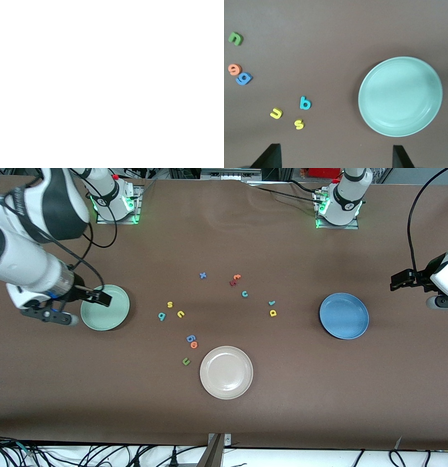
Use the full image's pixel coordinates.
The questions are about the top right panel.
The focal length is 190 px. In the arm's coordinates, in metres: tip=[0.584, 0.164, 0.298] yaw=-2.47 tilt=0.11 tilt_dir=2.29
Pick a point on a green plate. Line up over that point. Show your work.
Green plate: pixel (400, 96)
Where the gripper would land: (344, 77)
Error right in the image: about 0.135 m
Error up in the image: about -0.049 m
Image right, in the arm's axes = (cos(yaw), sin(yaw)) = (cos(-2.47), sin(-2.47)) = (-0.783, -0.622)
Image up, in the arm's axes = (-sin(yaw), cos(yaw)) = (0.622, -0.783)
Move = error right * image right + error up * image up = 0.135 * (-0.783, -0.622) + (-0.049) * (0.622, -0.783) = (-0.136, -0.046) m
New position = tip + move = (0.584, 0.164) + (-0.136, -0.046) = (0.448, 0.118) m
Distance to move = sqrt((-0.136)^2 + (-0.046)^2) = 0.144 m
Lined up before moving (within 0.02 m)? 0.144 >= 0.02, so no
